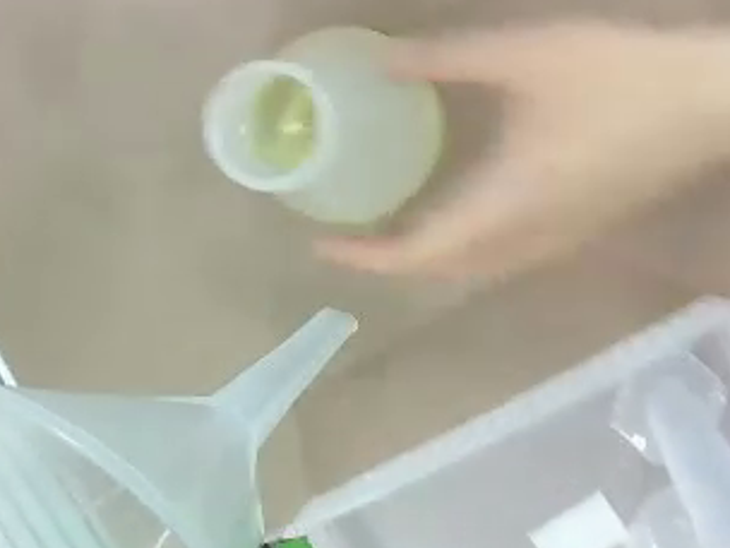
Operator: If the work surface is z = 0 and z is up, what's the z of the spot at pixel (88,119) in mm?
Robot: Approximately 0 millimeters.
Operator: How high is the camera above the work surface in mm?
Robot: Approximately 478 millimeters.
